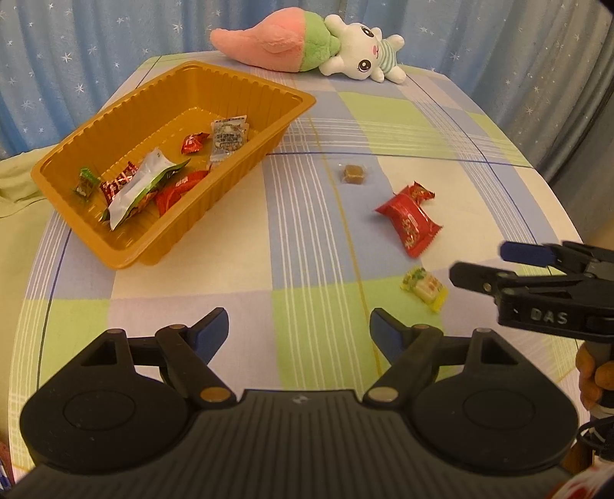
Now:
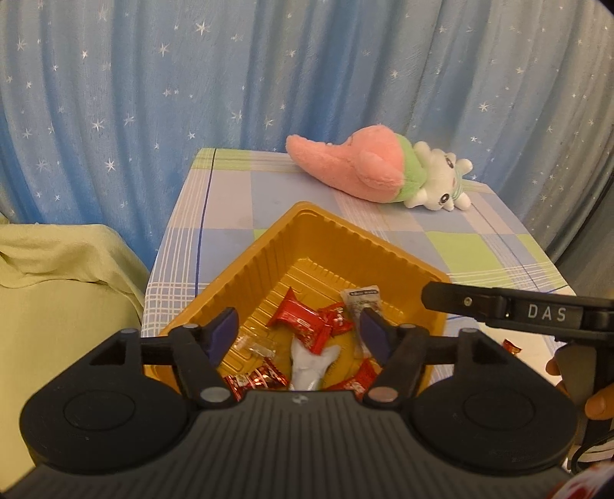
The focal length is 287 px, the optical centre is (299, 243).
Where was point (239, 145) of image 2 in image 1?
[182, 50]
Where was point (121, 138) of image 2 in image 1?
[87, 65]
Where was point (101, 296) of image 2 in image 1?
hidden
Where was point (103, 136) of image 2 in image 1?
[71, 65]
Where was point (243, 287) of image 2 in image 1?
[123, 119]
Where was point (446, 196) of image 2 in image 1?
[366, 62]
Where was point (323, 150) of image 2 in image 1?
[237, 34]
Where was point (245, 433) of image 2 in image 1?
on the gripper
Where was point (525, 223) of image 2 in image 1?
[511, 136]
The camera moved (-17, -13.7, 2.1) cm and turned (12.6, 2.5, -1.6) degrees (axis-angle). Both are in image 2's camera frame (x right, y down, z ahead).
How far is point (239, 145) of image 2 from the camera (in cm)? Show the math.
Match in image 1: (182, 50)
Lens distortion: too large to triangulate
Depth ≈ 61.6 cm
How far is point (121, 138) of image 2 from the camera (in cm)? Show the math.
Match in image 1: (87, 65)
Lens distortion: too large to triangulate
Depth ≈ 55.3 cm
